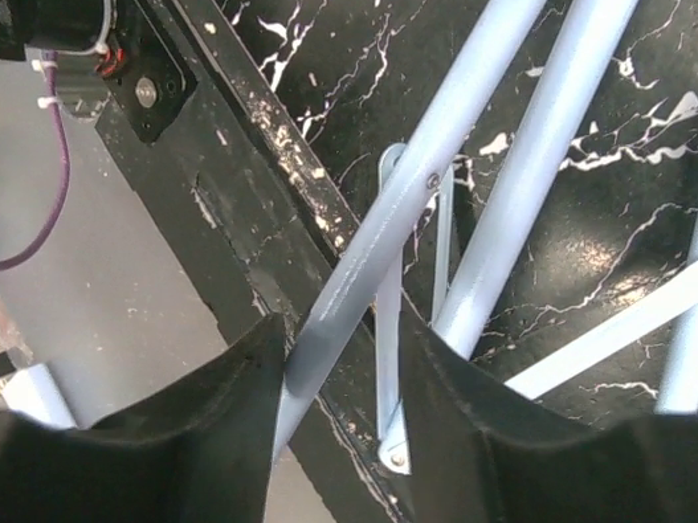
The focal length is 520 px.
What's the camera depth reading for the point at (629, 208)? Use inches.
9
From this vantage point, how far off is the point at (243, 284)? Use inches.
14
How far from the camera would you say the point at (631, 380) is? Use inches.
9
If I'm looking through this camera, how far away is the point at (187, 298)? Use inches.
16
